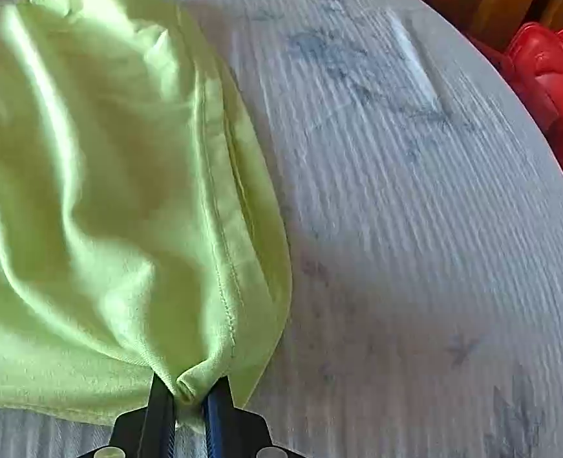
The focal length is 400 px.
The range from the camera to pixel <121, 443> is 7.6 cm.
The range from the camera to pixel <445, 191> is 25.0 cm.
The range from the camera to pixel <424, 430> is 16.0 cm.
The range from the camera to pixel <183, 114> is 22.3 cm.
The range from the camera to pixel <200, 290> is 15.6 cm.
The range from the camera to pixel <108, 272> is 15.2 cm.
